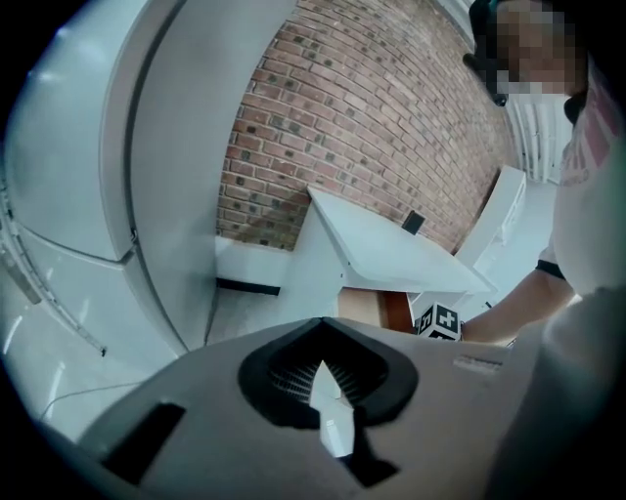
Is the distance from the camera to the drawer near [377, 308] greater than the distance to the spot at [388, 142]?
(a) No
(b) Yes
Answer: a
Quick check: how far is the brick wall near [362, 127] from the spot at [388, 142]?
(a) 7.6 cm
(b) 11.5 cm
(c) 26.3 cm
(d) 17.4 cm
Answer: d
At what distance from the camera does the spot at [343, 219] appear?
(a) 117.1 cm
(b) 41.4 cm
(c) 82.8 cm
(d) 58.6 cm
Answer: b
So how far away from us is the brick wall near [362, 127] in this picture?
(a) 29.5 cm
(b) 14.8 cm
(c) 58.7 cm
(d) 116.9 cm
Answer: c
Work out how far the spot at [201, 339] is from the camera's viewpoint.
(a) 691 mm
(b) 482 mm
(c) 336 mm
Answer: b
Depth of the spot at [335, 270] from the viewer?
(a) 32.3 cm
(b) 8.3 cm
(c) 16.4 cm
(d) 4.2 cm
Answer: a
